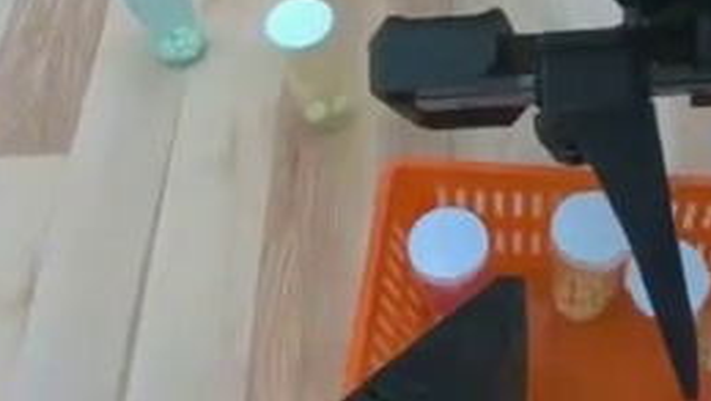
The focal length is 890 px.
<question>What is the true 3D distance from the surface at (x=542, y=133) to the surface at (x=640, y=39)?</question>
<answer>33 millimetres</answer>
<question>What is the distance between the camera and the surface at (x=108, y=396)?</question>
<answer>358 millimetres</answer>
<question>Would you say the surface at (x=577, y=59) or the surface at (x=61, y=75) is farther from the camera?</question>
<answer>The surface at (x=61, y=75)</answer>
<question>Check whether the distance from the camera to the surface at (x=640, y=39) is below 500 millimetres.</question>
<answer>Yep</answer>
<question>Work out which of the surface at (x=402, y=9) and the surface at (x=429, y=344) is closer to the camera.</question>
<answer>The surface at (x=429, y=344)</answer>
